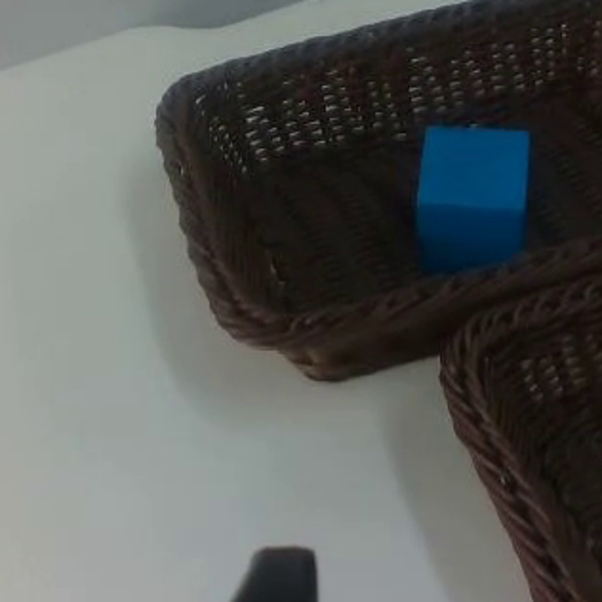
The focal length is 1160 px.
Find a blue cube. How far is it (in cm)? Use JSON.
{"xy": [471, 212], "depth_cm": 52.8}
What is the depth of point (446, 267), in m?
0.561
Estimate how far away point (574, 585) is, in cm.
40.7
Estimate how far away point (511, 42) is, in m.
0.626
